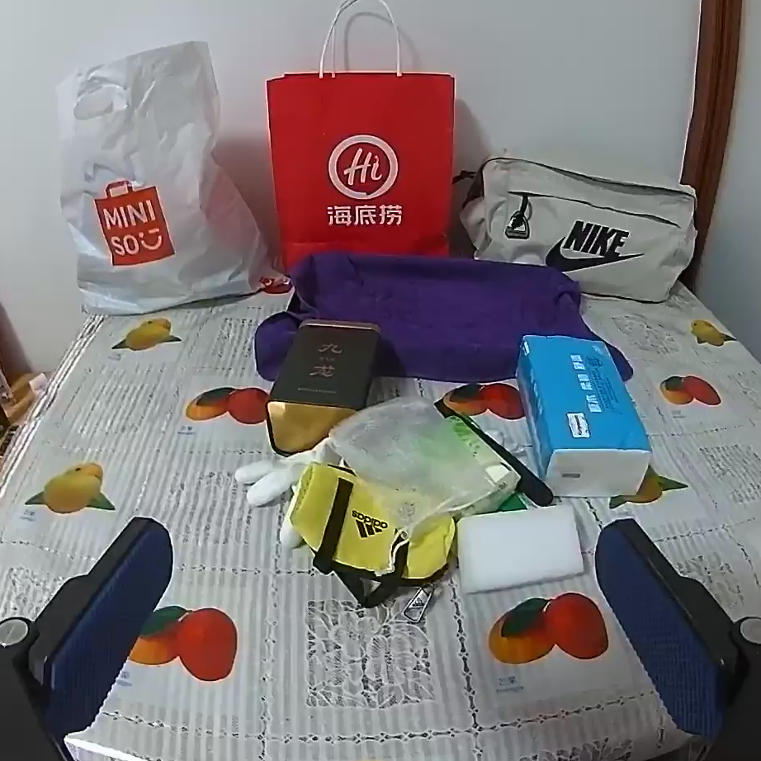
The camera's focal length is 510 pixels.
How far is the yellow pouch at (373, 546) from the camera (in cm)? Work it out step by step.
True span ≈ 10.5 cm
Edge pixels: (289, 509), (437, 575)
Apparent span = √((437 − 289)² + (575 − 509)²) = 162 px
Distance = focal length × true span / apparent span = 510 × 10.5 / 162 = 33.1 cm
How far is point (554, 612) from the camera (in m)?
0.307
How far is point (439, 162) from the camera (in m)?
0.591
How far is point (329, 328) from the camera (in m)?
0.465
